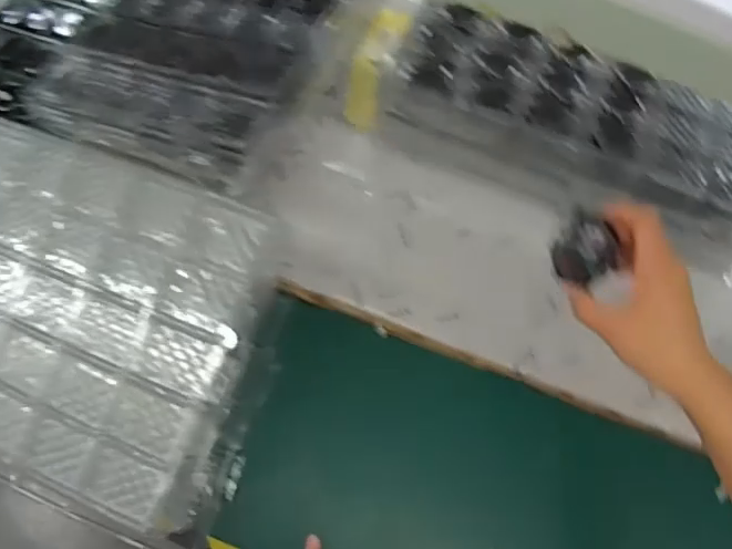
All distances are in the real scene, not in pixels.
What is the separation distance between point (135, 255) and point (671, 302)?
1.481 feet

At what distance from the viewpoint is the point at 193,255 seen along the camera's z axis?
0.59 m

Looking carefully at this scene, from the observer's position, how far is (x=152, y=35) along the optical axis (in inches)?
28.85

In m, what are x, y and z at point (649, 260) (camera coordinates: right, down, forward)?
(0.183, -0.011, 0.415)

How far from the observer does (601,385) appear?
646 millimetres

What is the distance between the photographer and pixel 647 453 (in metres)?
0.63

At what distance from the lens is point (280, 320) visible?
69.7 cm

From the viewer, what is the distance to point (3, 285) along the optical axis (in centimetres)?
59.6

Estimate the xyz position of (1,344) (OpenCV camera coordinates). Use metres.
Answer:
(-0.345, 0.059, 0.576)

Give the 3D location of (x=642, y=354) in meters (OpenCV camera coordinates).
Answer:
(0.177, 0.049, 0.410)

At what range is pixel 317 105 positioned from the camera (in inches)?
32.73

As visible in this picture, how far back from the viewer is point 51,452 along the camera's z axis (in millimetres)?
538

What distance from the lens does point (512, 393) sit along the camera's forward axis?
66.0 cm
